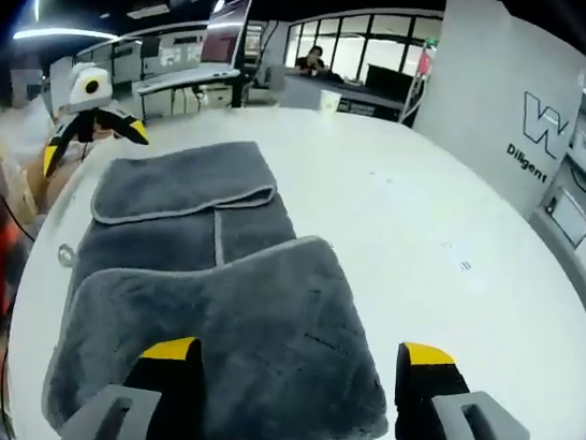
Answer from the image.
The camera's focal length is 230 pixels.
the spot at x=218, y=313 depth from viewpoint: 0.152 meters
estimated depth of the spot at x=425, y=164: 0.538 meters
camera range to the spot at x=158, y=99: 2.913 meters
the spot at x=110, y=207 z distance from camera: 0.220 meters
